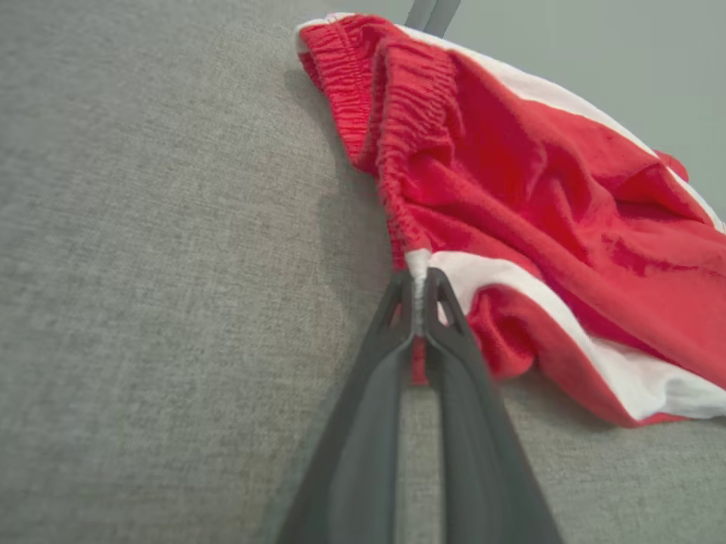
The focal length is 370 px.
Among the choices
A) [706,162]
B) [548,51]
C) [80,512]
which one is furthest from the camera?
[706,162]

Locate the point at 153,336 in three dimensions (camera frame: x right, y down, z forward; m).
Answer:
(-0.052, 0.016, 0.098)

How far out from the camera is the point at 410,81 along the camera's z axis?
0.13 m

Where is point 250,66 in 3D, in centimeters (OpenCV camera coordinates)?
(-5.3, -9.7, 17.5)

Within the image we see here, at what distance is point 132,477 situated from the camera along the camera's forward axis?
0.08 meters

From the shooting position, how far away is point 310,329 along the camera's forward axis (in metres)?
0.11

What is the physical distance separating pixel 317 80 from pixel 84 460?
0.553 ft

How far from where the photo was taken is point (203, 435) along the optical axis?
0.09 m

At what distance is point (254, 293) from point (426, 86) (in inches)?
3.69

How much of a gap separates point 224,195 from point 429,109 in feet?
0.26

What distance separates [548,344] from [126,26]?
0.687 feet

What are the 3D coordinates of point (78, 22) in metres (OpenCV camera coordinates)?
(-0.115, -0.101, 0.151)

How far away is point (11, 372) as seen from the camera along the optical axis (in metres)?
0.09

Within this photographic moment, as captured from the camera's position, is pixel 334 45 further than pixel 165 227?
Yes

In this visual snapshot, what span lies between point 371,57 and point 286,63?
0.188 feet

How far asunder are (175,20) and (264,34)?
0.04m

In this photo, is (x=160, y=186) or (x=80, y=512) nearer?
(x=80, y=512)

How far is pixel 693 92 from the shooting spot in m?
0.64

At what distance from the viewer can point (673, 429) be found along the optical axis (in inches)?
5.60

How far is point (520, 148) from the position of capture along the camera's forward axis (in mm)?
136

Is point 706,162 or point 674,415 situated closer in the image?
point 674,415

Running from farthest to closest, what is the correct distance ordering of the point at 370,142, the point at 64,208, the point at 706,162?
the point at 706,162 → the point at 370,142 → the point at 64,208

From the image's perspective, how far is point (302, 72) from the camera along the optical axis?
0.19 meters
